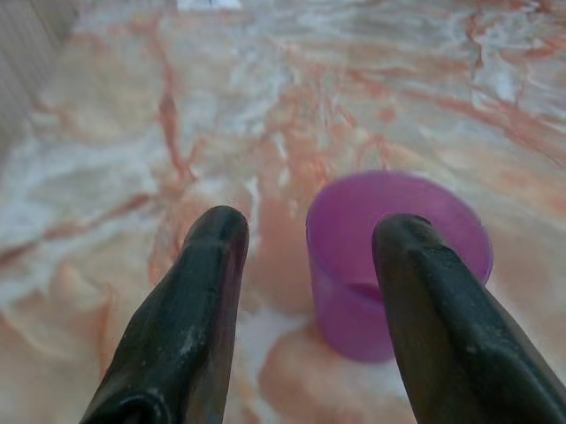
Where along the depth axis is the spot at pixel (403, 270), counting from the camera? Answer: 81mm
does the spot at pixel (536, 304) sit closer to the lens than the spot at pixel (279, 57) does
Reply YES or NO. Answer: YES
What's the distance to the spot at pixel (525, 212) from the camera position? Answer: 272mm
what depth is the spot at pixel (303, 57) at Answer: 458mm
